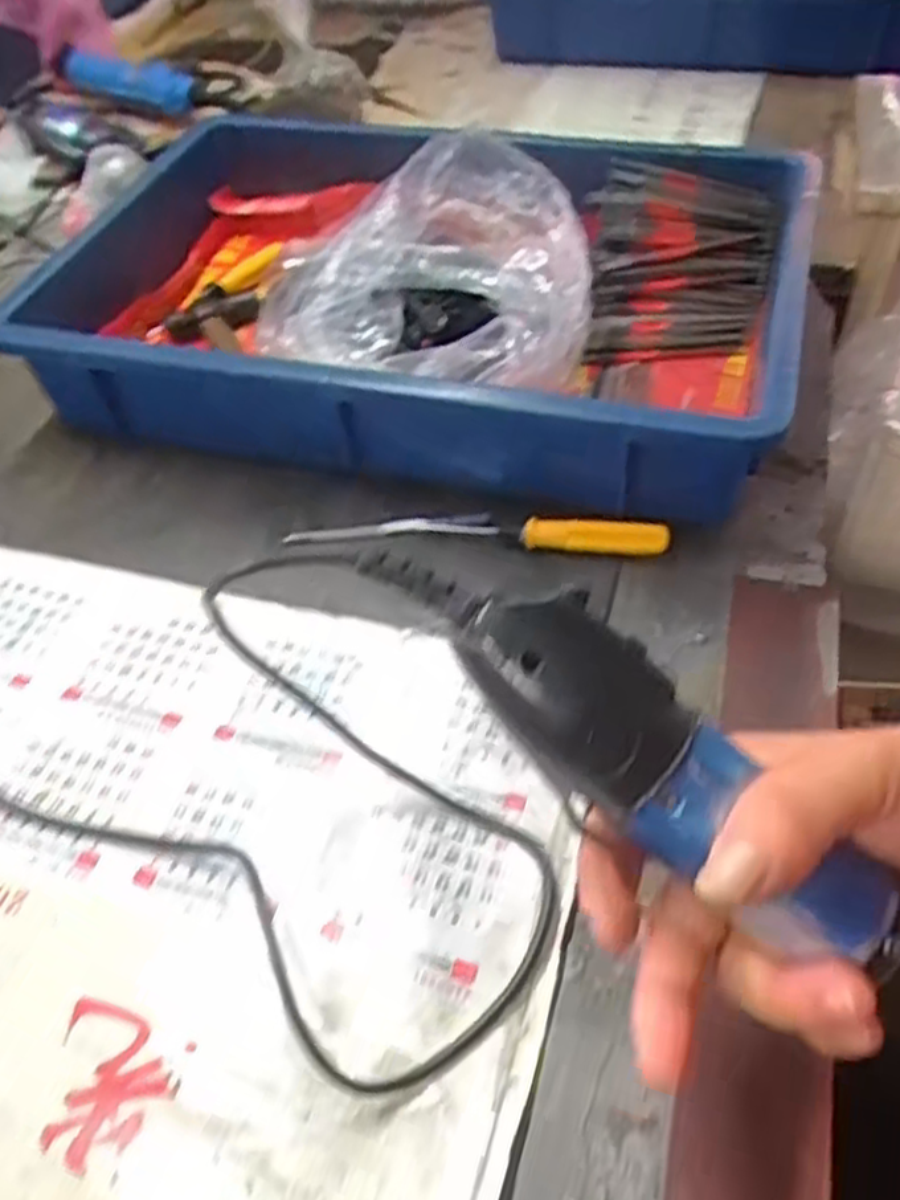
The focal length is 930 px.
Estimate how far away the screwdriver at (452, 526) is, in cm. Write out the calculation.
Edges: (288, 533), (670, 548)
Real span across the view ≈ 19.6 cm
Span in the image = √((670 - 288)² + (548 - 533)²) = 382 px
Distance from the camera = focal length × real span / span in the image = 930 × 19.6 / 382 = 47.7 cm
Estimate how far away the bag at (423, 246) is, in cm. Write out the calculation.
Edges: (259, 309), (591, 309)
Real span across the view ≈ 19.4 cm
Span in the image = 591 - 259 = 332 px
Distance from the camera = focal length × real span / span in the image = 930 × 19.4 / 332 = 54.3 cm
